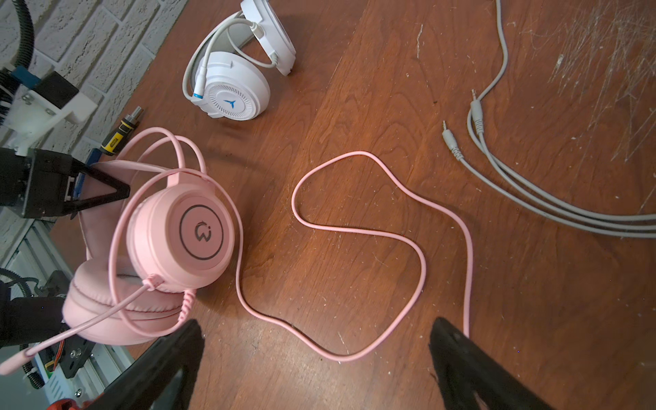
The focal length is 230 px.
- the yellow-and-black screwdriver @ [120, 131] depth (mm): 486
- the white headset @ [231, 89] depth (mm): 302
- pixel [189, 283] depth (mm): 223
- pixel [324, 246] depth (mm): 264
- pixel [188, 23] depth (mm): 563
